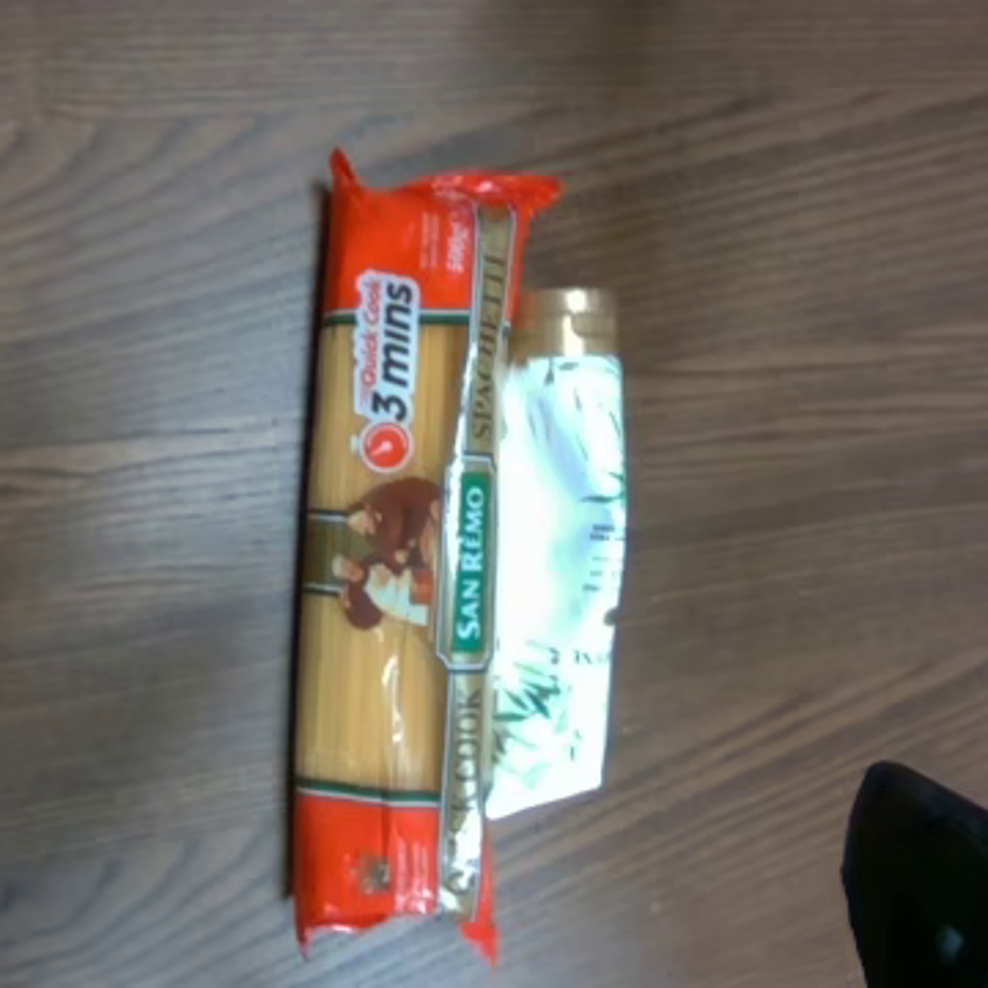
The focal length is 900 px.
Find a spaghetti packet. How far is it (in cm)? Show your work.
Location: (429, 234)
Edges: (385, 919), (445, 177)
Span in the image = √((445 - 385)² + (919 - 177)²) = 744 px
Actual span ≈ 28.3 cm
Distance = focal length · actual span / span in the image = 900 · 28.3 / 744 = 34.2 cm
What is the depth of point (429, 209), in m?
0.34
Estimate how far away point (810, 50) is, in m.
0.42
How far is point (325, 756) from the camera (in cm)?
34.0
